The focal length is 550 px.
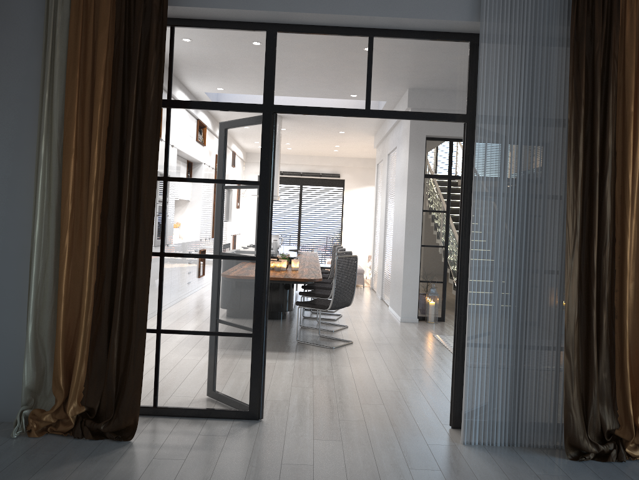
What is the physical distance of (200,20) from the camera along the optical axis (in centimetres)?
375

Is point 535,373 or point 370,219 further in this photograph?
point 370,219

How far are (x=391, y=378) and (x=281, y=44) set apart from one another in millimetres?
3010

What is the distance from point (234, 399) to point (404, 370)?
2032mm

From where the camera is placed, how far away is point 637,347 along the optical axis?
347cm

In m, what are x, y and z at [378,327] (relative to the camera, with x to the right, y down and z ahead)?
(0.79, 1.37, 7.43)

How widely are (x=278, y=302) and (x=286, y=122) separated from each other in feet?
15.5

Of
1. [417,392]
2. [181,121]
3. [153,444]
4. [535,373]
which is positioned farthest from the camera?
[417,392]

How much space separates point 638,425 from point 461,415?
1.06 metres

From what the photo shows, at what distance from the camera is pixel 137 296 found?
3352 millimetres

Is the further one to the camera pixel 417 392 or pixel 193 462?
pixel 417 392

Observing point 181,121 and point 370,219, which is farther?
point 370,219

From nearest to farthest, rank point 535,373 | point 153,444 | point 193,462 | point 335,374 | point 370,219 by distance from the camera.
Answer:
1. point 193,462
2. point 153,444
3. point 535,373
4. point 335,374
5. point 370,219

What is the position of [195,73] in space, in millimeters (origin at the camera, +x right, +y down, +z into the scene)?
(-847, -1033, 3764)

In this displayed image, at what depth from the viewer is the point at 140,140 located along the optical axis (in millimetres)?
3441

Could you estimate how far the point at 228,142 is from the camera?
148 inches

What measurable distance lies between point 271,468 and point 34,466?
1.26 meters

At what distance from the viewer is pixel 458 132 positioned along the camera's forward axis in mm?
7970

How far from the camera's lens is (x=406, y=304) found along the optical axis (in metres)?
7.97

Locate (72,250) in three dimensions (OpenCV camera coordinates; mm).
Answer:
(-1539, 155, 3450)

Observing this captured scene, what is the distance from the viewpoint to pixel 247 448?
3299mm

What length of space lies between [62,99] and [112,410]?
1956 mm

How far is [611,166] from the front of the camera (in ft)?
11.4
